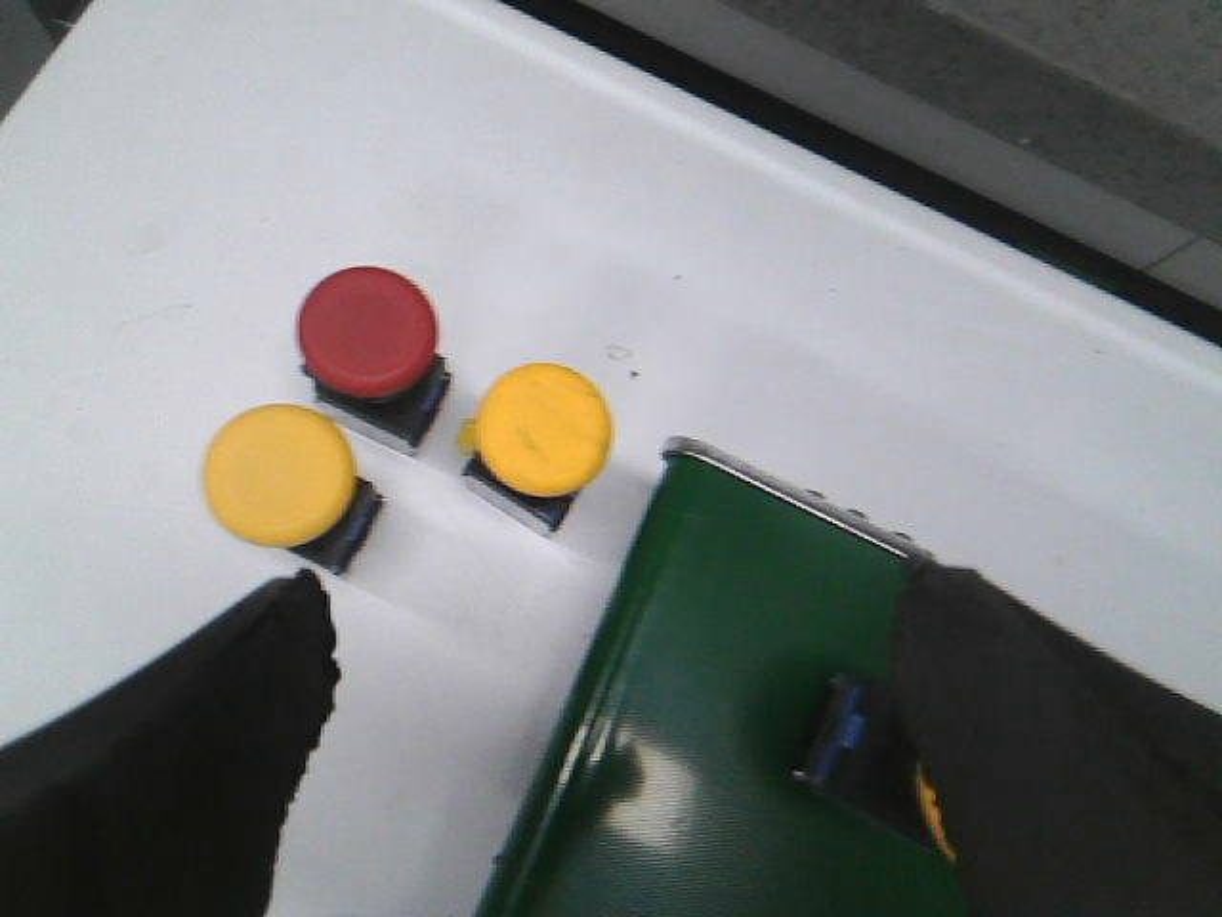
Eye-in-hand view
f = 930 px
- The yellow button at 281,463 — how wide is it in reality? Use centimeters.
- 3.7 centimeters
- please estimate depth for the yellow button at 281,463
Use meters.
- 0.246 meters
